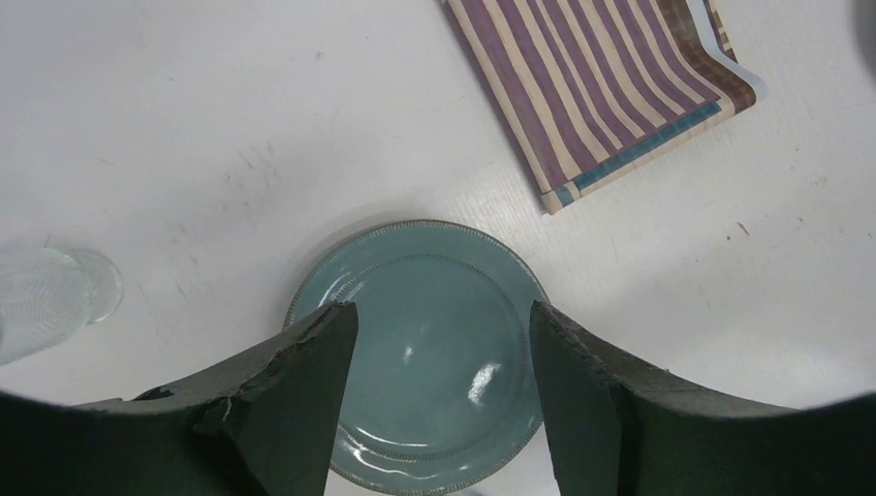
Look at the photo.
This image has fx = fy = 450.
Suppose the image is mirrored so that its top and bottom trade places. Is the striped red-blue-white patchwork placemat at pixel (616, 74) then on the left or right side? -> right
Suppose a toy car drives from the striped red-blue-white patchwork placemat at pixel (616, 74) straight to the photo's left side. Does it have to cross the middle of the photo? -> yes
